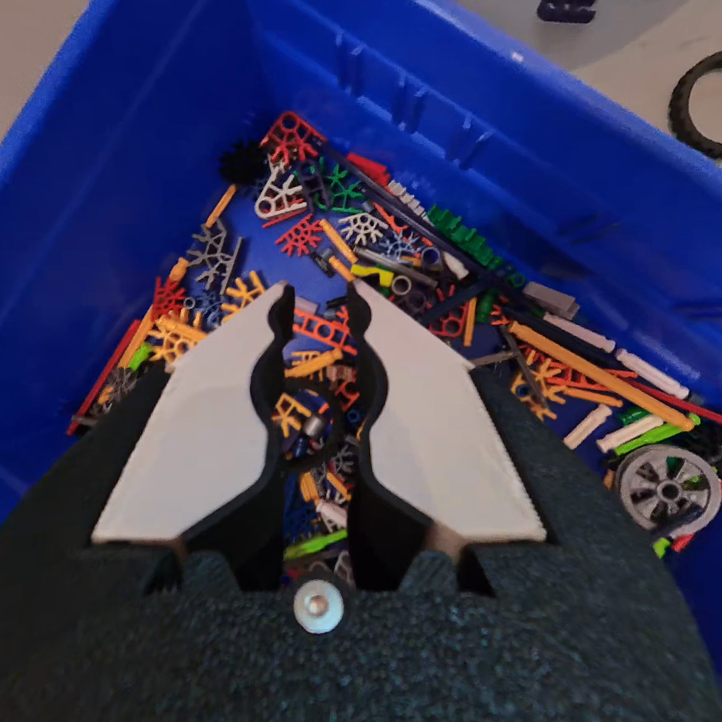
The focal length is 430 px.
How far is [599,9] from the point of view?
0.195 meters

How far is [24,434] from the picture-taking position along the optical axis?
0.176 m

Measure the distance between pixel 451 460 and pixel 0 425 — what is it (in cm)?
17.9

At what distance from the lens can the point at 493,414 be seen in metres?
0.086

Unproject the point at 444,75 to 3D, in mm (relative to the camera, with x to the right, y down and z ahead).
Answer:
(23, -80, 117)

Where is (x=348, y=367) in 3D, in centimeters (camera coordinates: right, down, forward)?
(-0.7, 0.2, 20.3)

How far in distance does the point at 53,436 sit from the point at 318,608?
0.193 meters

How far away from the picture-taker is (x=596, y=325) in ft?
0.663

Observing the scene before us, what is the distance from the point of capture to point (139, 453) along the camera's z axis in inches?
2.90

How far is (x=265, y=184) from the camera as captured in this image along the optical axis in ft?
0.638

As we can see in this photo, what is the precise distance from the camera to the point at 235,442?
0.252 ft

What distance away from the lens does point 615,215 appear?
0.130 metres

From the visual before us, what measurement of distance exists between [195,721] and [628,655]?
4.9 cm

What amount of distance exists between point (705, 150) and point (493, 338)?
12.3cm

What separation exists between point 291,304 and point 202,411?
5.7 cm

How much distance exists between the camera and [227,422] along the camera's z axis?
3.17 inches

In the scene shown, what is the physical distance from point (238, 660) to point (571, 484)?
0.056 m

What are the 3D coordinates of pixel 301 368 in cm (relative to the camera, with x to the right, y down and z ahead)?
(-2.8, 0.3, 19.5)
